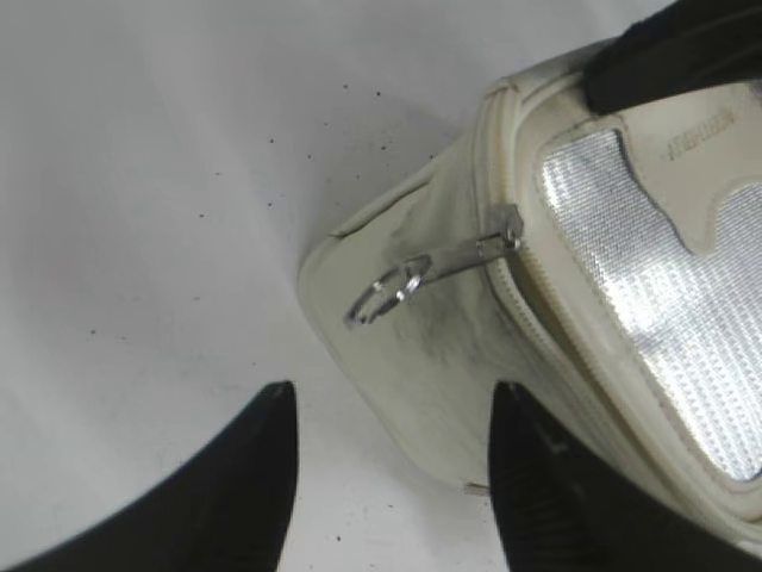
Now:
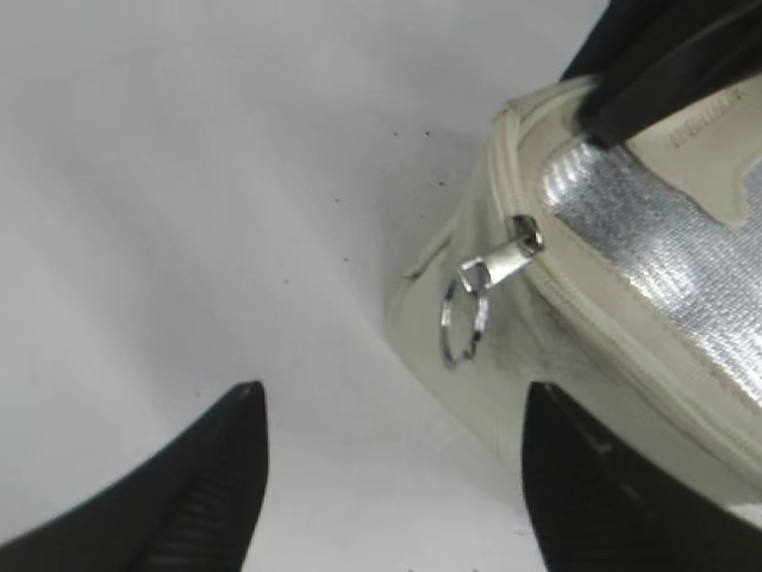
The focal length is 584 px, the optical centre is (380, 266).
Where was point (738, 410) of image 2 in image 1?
[677, 445]
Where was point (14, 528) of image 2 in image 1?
out of view
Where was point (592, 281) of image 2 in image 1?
[570, 289]
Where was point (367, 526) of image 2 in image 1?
hidden
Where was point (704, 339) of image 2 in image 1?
[659, 367]
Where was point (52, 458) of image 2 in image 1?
out of view
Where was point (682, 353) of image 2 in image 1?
[639, 379]
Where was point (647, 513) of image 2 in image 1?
on the gripper
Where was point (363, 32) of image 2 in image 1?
out of view
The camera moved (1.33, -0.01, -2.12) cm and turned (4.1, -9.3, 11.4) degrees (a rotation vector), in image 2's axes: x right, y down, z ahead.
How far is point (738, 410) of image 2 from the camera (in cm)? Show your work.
Same point in image 1: (677, 445)
Lens distortion: small
Corrected for the turn = (677, 445) rotated by (-4.1, 9.3, -11.4) degrees = (857, 433)
Disparity in x = 857 − 738 = 119 px
Pixels from centre = 857 − 380 = 477 px
Depth = (focal length × move right − pixels from centre × move ahead) / disparity = (584 × 1.33 − 477 × (-2.12)) / 119 = (776.72 − (-1011.24)) / 119 = 1787.96 / 119 = 15.0 cm
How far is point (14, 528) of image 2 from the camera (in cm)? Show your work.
Same point in image 1: out of view, so can't triangulate
Depth ≈ 21.6 cm
